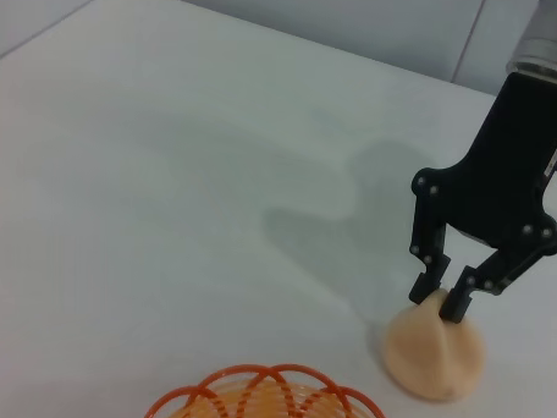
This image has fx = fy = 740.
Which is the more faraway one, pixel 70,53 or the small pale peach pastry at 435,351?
pixel 70,53

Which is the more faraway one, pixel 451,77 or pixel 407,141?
pixel 451,77

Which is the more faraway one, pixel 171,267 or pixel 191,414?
pixel 171,267

